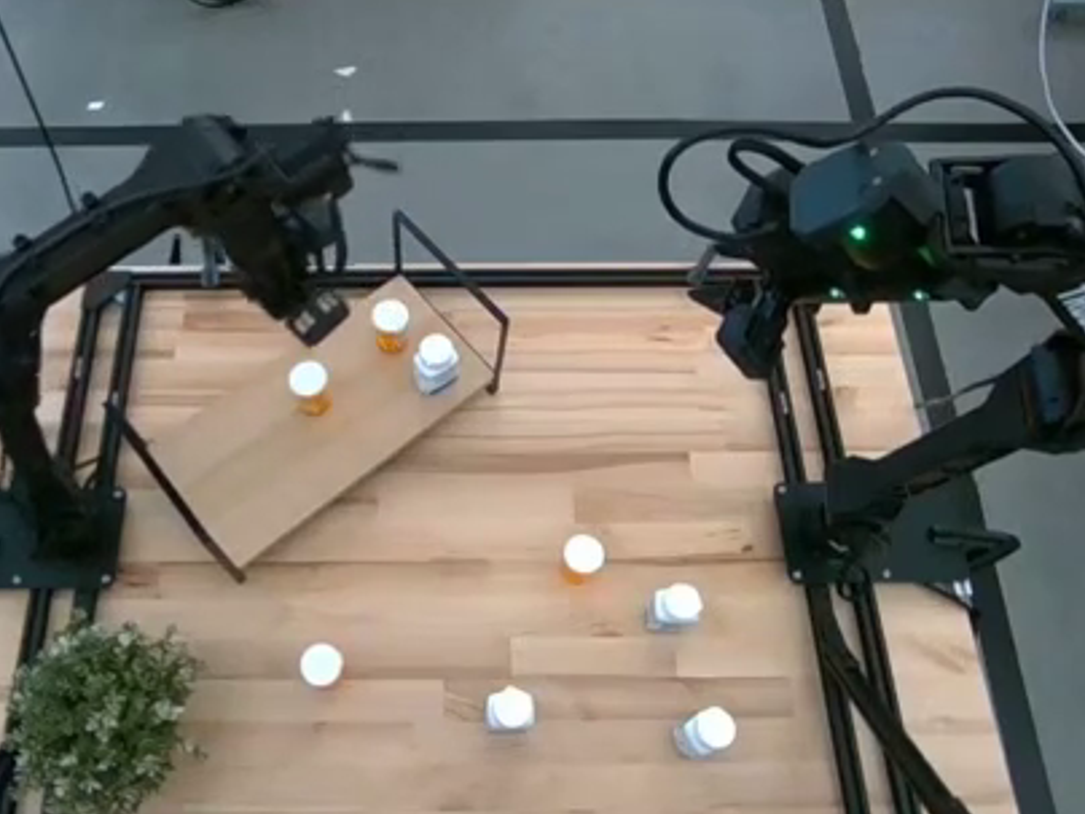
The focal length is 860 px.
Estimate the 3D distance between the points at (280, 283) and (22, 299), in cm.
24.0
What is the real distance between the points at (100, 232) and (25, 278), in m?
0.066
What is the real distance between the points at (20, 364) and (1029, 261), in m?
0.710
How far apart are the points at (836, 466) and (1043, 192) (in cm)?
46.9
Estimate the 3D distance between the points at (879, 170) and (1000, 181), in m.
0.084
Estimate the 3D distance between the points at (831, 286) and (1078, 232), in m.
0.148
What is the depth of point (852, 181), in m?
0.518
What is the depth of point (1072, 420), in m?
0.654
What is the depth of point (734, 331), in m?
0.617
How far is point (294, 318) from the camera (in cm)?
80.4
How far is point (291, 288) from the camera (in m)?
0.826
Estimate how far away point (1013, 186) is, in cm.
51.3
